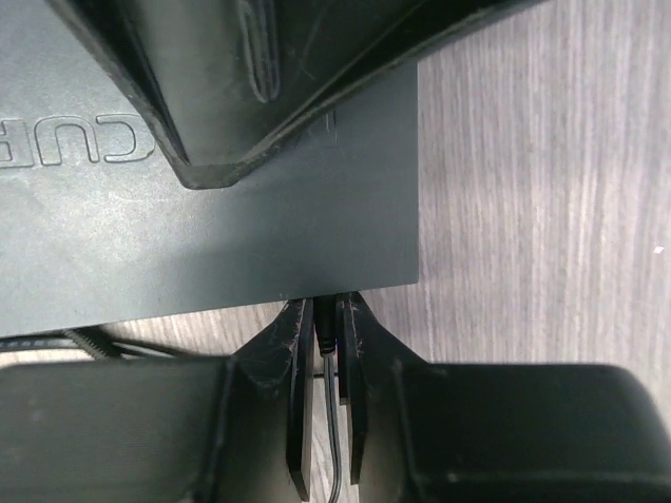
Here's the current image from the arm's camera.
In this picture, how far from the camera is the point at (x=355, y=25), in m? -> Looks like 0.065 meters.
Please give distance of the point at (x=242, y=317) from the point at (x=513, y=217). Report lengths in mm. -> 109 millimeters or so.
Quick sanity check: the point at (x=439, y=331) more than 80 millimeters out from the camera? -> yes
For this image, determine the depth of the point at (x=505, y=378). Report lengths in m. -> Its depth is about 0.034 meters.
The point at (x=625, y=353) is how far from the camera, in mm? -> Maybe 184 millimeters.
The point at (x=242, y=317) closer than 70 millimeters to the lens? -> no
